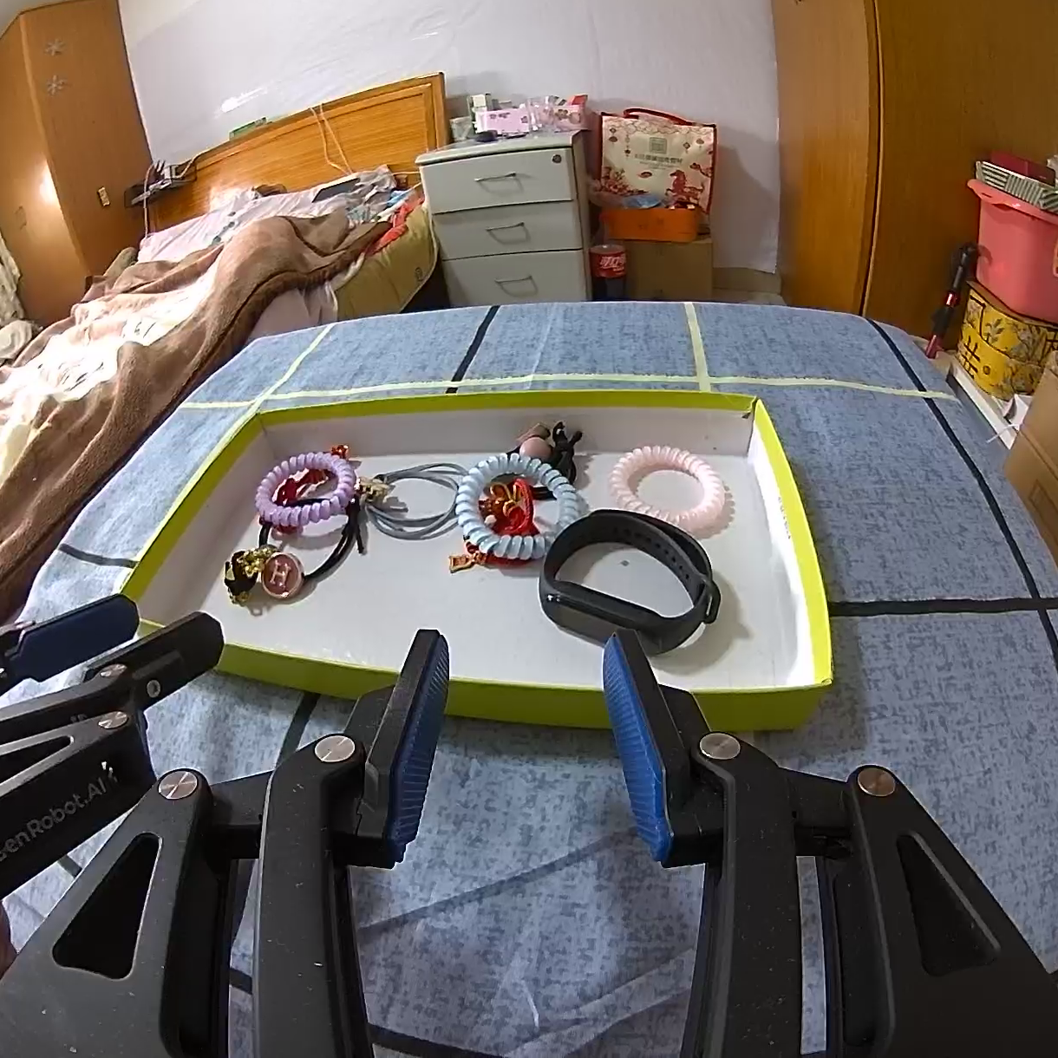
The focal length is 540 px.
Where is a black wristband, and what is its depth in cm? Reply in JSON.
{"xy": [580, 610], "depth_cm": 17.5}
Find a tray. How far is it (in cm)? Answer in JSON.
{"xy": [754, 668], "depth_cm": 16.7}
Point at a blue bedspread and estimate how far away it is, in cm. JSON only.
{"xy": [527, 926], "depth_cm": 11.8}
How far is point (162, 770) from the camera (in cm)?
16.0
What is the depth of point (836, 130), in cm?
74.5
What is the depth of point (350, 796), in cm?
7.1
